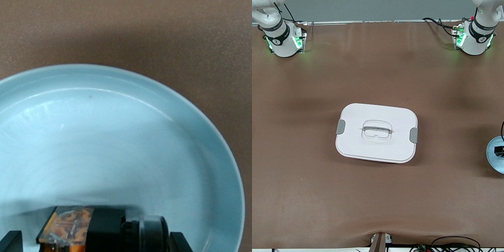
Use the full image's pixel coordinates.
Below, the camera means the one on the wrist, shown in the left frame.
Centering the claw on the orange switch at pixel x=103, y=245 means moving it 0.7 cm right and 1.9 cm up.
